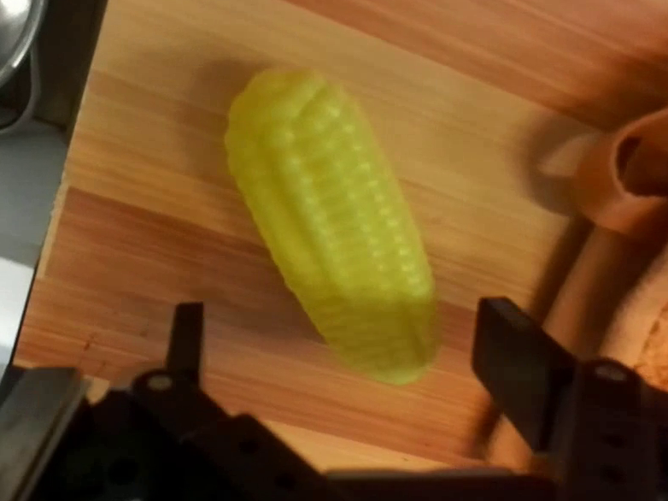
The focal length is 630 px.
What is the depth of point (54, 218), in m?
0.164
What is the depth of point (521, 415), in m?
0.139
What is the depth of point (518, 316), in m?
0.147
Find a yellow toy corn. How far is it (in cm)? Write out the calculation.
Position in the image: (318, 185)
Edges: (274, 258), (401, 194)
Size in the image = √((401 − 274)² + (258 − 194)²) = 142 px
Actual size ≈ 3.2 cm
Distance = focal length × actual size / size in the image = 630 × 3.2 / 142 = 14.2 cm
